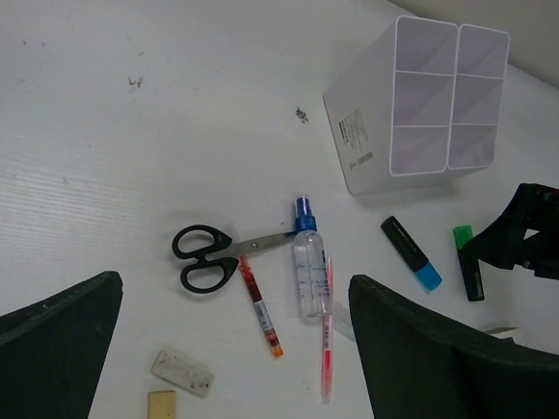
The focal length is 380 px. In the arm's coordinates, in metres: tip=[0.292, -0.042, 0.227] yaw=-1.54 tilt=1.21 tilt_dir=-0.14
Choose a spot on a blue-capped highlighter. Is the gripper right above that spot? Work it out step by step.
Blue-capped highlighter: pixel (412, 254)
Where the gripper would land: (140, 318)
Offset right in the image: about 0.317 m
Offset up in the image: about 0.088 m
Image right, in the arm's axes = (cos(yaw), sin(yaw)) = (cos(-1.54), sin(-1.54)) = (0.031, -1.000)
Image up, in the arm's axes = (-sin(yaw), cos(yaw)) = (1.000, 0.031)
Move = offset right * image right + offset up * image up = 0.317 * (0.031, -1.000) + 0.088 * (1.000, 0.031) = (0.098, -0.314) m
Target = tip + move = (0.292, -0.042) + (0.098, -0.314) = (0.390, -0.356) m
Length of the move = sqrt(0.098^2 + (-0.314)^2) = 0.329 m
Lined up (within 0.02 m)? 0.329 >= 0.02, so no
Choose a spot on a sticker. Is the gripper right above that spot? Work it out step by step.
Sticker: pixel (352, 125)
Where the gripper would land: (140, 318)
Offset right in the image: about 0.215 m
Offset up in the image: about 0.226 m
Image right, in the arm's axes = (cos(yaw), sin(yaw)) = (cos(-1.54), sin(-1.54)) = (0.031, -1.000)
Image up, in the arm's axes = (-sin(yaw), cos(yaw)) = (1.000, 0.031)
Move = offset right * image right + offset up * image up = 0.215 * (0.031, -1.000) + 0.226 * (1.000, 0.031) = (0.233, -0.208) m
Target = tip + move = (0.292, -0.042) + (0.233, -0.208) = (0.525, -0.250) m
Length of the move = sqrt(0.233^2 + (-0.208)^2) = 0.312 m
Lined up (within 0.02 m)? 0.312 >= 0.02, so no
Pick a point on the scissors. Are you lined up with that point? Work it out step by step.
Scissors: pixel (226, 252)
Where the gripper would land: (140, 318)
Offset right in the image: about 0.074 m
Offset up in the image: about 0.065 m
Image right, in the arm's axes = (cos(yaw), sin(yaw)) = (cos(-1.54), sin(-1.54)) = (0.031, -1.000)
Image up, in the arm's axes = (-sin(yaw), cos(yaw)) = (1.000, 0.031)
Move = offset right * image right + offset up * image up = 0.074 * (0.031, -1.000) + 0.065 * (1.000, 0.031) = (0.067, -0.072) m
Target = tip + move = (0.292, -0.042) + (0.067, -0.072) = (0.359, -0.114) m
Length of the move = sqrt(0.067^2 + (-0.072)^2) = 0.098 m
Lined up (within 0.02 m)? 0.098 >= 0.02, so no
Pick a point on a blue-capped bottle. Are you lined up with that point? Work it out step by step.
Blue-capped bottle: pixel (309, 255)
Where the gripper would land: (140, 318)
Offset right in the image: about 0.163 m
Offset up in the image: about 0.069 m
Image right, in the arm's axes = (cos(yaw), sin(yaw)) = (cos(-1.54), sin(-1.54)) = (0.031, -1.000)
Image up, in the arm's axes = (-sin(yaw), cos(yaw)) = (1.000, 0.031)
Move = offset right * image right + offset up * image up = 0.163 * (0.031, -1.000) + 0.069 * (1.000, 0.031) = (0.074, -0.161) m
Target = tip + move = (0.292, -0.042) + (0.074, -0.161) = (0.366, -0.203) m
Length of the move = sqrt(0.074^2 + (-0.161)^2) = 0.177 m
Lined up (within 0.02 m)? 0.177 >= 0.02, so no
